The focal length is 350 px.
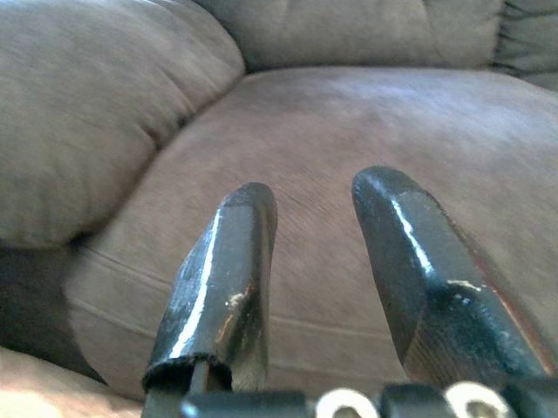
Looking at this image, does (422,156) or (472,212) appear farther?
(422,156)

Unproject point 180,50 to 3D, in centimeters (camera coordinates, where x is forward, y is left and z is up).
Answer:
(42.8, 12.2, 18.4)

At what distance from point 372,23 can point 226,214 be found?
61.1 centimetres

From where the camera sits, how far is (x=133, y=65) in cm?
32.9

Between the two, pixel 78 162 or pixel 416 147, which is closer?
pixel 78 162

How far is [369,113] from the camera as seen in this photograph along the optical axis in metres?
0.353

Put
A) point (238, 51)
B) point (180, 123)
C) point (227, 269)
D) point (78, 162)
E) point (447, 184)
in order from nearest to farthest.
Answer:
point (227, 269)
point (78, 162)
point (447, 184)
point (180, 123)
point (238, 51)

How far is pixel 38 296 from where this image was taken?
0.293 metres

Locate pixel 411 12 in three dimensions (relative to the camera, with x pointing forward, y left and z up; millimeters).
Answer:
(578, -218, 312)

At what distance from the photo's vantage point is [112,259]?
26.0cm

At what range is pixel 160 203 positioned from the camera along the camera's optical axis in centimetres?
28.0

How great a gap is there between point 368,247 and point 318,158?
212 millimetres

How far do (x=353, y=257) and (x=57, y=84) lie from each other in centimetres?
24.4

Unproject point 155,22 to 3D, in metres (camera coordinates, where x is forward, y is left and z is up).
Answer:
(0.430, 0.153, 0.220)

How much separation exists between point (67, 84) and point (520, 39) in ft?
2.230

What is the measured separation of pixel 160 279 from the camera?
0.824 feet

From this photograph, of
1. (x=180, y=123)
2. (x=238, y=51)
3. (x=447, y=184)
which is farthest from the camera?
(x=238, y=51)

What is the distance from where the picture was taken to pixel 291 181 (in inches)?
11.06

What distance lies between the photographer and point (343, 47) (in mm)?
594

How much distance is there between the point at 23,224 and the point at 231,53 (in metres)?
0.459

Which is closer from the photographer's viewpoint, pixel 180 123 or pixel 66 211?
pixel 66 211

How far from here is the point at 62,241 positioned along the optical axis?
24.2 centimetres

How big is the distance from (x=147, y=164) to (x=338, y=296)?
20.1 centimetres
